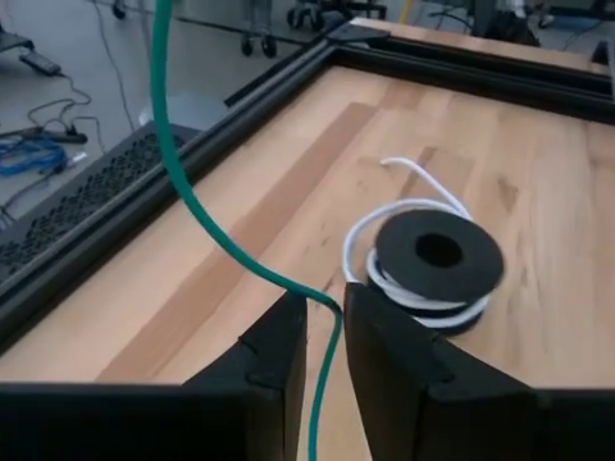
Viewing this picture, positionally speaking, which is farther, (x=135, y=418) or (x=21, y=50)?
(x=21, y=50)

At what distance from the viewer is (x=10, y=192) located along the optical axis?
4.704 ft

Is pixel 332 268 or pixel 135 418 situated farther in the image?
pixel 332 268

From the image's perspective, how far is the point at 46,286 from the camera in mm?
217

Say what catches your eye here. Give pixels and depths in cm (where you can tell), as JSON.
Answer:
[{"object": "teal-green cord", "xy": [206, 218]}, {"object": "black frame rail", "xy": [258, 95], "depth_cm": 37.9}]

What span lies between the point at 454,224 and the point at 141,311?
183 millimetres

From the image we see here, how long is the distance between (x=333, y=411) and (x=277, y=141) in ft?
0.775

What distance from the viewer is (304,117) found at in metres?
0.393

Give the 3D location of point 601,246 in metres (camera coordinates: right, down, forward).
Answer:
(0.194, 0.011, 0.281)

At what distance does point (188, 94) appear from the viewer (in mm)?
2006

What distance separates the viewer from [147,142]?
68.0 cm

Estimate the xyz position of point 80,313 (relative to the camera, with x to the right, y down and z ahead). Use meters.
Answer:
(-0.127, 0.046, 0.223)

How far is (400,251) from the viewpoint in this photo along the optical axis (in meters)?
0.224

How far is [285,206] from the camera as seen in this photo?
0.976ft

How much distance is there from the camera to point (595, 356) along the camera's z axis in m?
0.221

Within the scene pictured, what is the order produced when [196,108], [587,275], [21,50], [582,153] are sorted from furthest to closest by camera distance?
[21,50], [196,108], [582,153], [587,275]

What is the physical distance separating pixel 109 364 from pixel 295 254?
0.122 m

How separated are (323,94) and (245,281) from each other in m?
0.256
